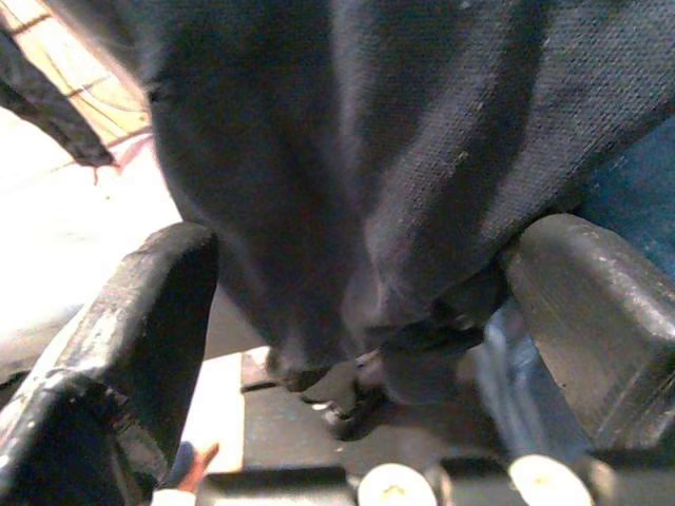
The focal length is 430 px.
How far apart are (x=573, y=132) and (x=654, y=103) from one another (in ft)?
0.038

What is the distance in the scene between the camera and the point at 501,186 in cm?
8.3

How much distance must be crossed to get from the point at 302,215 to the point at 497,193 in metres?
0.045

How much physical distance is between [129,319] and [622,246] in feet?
0.260

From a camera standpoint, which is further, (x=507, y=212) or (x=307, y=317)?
(x=307, y=317)

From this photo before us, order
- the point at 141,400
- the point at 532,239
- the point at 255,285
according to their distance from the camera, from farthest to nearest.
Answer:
the point at 255,285, the point at 532,239, the point at 141,400

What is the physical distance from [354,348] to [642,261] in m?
0.090

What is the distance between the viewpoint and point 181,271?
74mm

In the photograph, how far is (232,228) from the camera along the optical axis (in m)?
0.102

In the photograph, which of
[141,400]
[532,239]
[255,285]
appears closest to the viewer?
[141,400]

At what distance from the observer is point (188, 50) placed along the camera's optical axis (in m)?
0.075

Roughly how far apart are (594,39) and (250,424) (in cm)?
87.9

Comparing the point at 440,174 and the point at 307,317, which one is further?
the point at 307,317

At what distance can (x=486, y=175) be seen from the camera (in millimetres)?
82

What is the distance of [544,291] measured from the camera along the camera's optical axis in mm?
83

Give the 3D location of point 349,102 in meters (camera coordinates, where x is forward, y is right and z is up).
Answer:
(0.080, 0.002, 0.028)

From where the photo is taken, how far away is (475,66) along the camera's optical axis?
0.070 metres

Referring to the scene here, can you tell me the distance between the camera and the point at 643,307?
2.40 inches

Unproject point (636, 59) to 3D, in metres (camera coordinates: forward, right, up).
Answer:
(0.066, 0.046, 0.030)

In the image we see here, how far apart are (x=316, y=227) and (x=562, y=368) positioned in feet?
0.203

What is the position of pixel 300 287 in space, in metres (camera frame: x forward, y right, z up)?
(0.124, -0.011, -0.011)

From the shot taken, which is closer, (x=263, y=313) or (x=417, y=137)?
(x=417, y=137)

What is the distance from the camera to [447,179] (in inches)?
3.17
